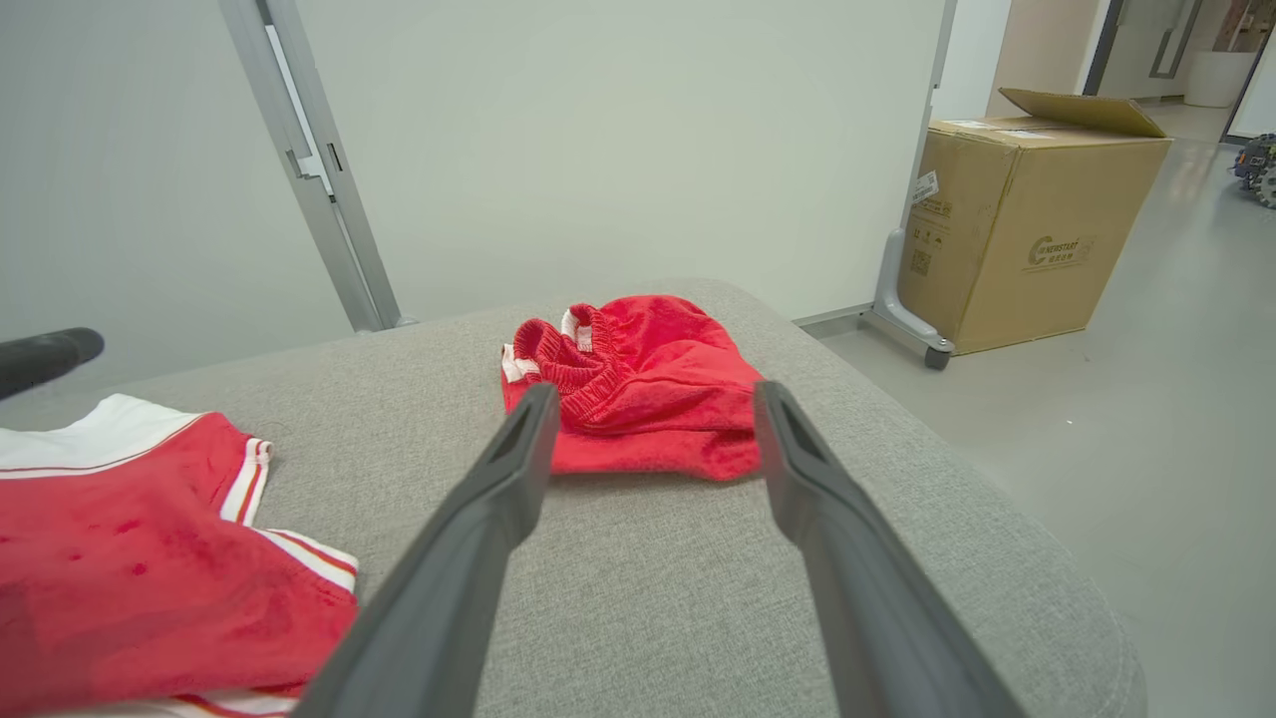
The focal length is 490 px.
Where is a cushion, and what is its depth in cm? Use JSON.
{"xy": [654, 545], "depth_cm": 23.6}
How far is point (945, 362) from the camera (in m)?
0.935
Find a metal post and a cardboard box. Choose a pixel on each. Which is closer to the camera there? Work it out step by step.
Metal post: at (309, 171), depth: about 58.5 cm
Cardboard box: at (1027, 219), depth: about 83.7 cm
Compare the depths: 58.5 < 83.7
Closer to the camera: metal post
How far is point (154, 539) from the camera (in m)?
0.218
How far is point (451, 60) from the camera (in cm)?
57.8
